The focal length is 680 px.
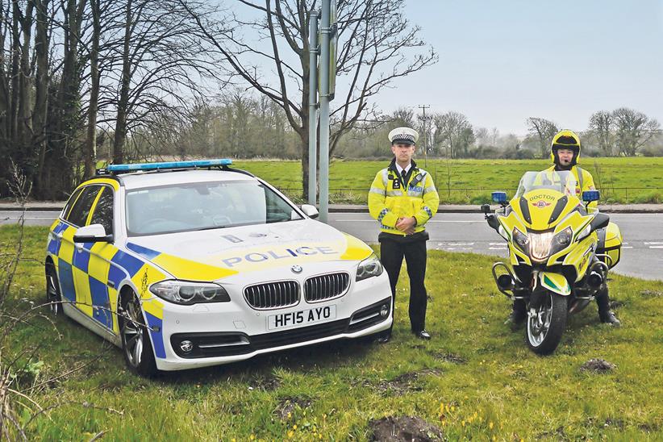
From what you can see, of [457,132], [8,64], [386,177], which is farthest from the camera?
[457,132]

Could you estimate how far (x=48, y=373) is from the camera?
5059 millimetres

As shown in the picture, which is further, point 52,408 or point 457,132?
point 457,132

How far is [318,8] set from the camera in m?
21.9

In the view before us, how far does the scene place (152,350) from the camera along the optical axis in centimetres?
482

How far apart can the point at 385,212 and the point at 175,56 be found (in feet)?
61.6

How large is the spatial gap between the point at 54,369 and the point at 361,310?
2.41 m

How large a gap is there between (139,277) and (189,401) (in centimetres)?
100

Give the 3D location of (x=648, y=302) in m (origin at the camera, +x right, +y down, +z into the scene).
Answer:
(3.34, 0.86, 7.21)

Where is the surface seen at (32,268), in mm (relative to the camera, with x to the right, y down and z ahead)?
(-4452, 703, 10188)

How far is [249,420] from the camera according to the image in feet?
13.3

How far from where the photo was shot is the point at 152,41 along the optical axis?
22922 mm

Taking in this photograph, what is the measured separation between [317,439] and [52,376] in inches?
93.3

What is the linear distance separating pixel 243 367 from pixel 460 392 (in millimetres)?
1664

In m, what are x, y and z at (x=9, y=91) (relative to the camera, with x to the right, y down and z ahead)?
(-12.04, -4.84, 25.56)

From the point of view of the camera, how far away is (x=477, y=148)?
6003cm

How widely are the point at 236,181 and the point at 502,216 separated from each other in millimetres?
2484

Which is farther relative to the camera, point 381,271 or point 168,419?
point 381,271

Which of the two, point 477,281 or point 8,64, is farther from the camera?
point 8,64

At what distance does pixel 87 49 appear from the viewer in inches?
901

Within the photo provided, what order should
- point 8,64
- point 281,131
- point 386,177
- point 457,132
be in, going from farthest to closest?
point 457,132, point 281,131, point 8,64, point 386,177

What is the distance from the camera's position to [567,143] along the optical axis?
6.22m

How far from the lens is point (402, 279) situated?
917 cm
